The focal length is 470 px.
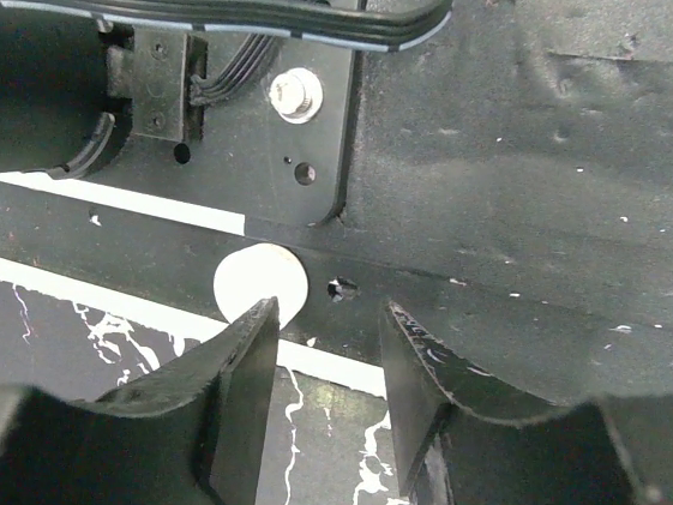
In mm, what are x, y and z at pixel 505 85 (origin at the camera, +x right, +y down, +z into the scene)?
(41, -40, 113)

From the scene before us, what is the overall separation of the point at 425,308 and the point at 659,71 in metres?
0.089

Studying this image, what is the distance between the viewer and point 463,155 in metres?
0.121

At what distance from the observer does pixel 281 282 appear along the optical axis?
0.538 feet

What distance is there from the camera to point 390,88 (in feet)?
0.403

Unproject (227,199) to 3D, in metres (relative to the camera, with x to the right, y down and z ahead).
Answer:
(-0.033, -0.016, 0.140)

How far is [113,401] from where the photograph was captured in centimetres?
6.7

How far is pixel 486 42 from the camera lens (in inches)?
4.40

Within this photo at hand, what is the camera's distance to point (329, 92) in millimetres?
122

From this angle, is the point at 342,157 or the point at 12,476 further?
the point at 342,157

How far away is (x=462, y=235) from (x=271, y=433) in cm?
10.1

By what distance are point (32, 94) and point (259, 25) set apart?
0.069 meters

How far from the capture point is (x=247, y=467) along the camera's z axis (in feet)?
0.315

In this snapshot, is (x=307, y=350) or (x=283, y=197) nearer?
(x=283, y=197)

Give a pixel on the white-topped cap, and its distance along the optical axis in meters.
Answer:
[259, 282], 0.168 meters

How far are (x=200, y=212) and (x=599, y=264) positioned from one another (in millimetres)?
117

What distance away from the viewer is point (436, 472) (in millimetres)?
80

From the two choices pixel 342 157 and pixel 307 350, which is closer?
pixel 342 157
